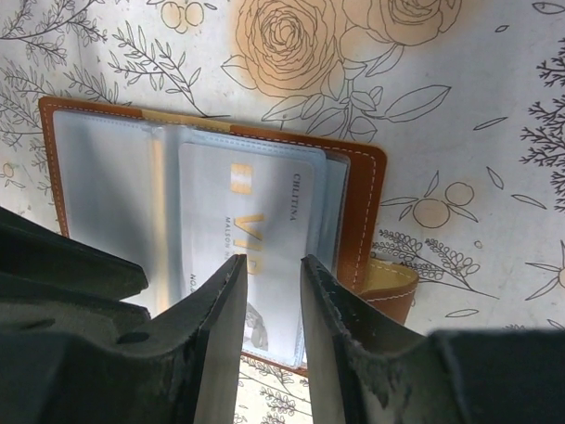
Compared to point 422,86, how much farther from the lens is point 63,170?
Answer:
~56 millimetres
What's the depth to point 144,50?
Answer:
~160 millimetres
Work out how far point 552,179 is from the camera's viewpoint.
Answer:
~119 millimetres
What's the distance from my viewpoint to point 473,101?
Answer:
~120 millimetres
